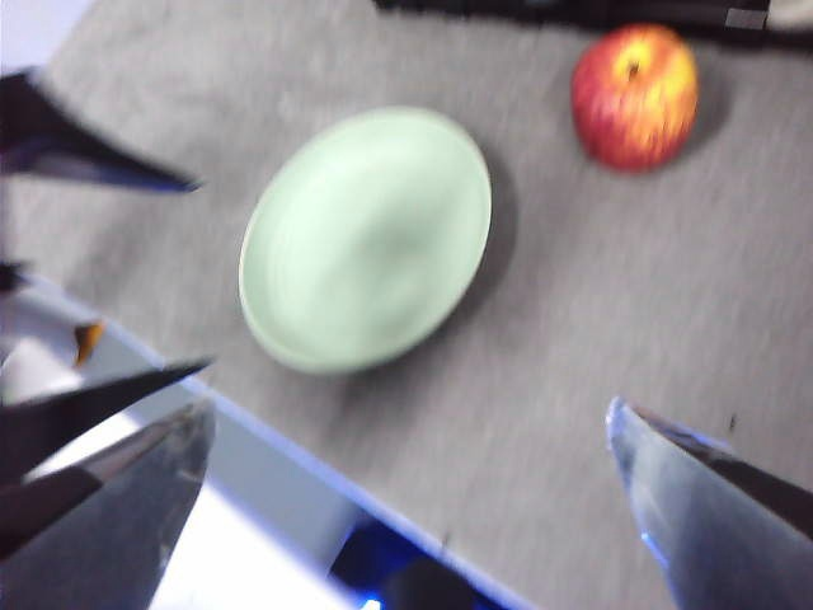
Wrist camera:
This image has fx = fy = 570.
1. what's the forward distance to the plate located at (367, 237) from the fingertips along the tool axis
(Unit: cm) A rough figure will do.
The approach-axis offset between the TCP and the plate located at (367, 237) is 31 centimeters.
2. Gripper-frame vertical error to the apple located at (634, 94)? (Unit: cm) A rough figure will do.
The up/down move of the end effector in its own frame that lines it up with the apple located at (634, 94) is 6 centimeters up.
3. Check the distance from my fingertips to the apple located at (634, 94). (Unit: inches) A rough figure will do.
The separation between the fingertips and the apple located at (634, 94) measures 10 inches.
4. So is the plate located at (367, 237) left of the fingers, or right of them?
Measured against the claw, the plate located at (367, 237) lies left.
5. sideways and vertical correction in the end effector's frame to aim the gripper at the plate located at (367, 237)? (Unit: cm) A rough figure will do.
In the tool frame, pointing the fingers straight at the plate located at (367, 237) calls for a shift of 4 centimeters left and 4 centimeters down.
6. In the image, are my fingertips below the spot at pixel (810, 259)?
Yes.
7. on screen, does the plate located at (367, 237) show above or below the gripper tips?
In the shot, the plate located at (367, 237) is above the gripper tips.
